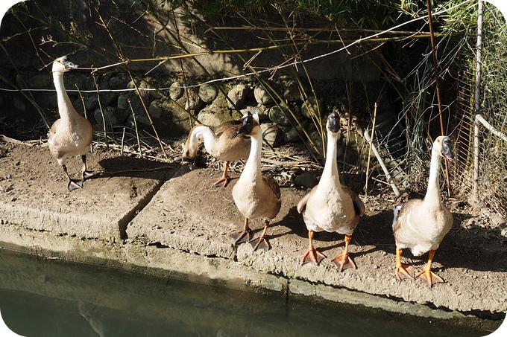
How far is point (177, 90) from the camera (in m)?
6.824
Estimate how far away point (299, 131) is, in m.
6.410
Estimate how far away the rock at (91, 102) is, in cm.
714.8
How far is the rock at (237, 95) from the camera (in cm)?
656.2
